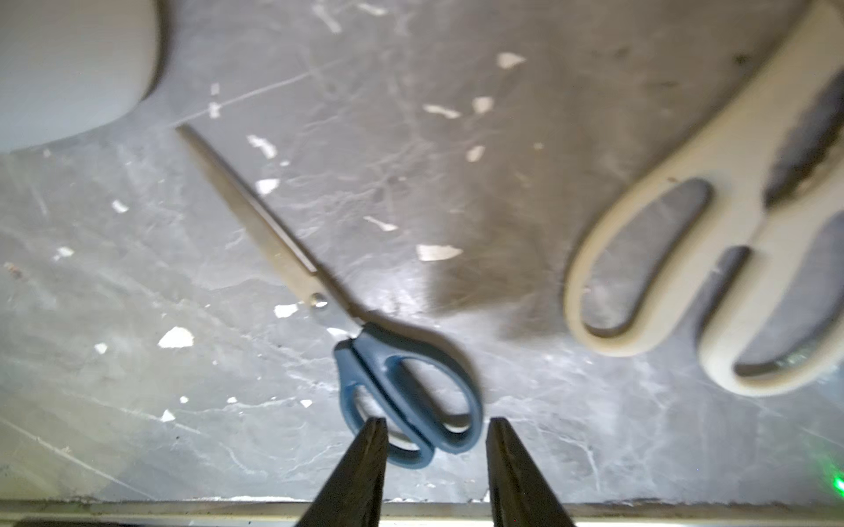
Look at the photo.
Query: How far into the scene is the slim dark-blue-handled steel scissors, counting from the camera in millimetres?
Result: 133 millimeters, roughly.
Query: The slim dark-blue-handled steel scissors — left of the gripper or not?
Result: yes
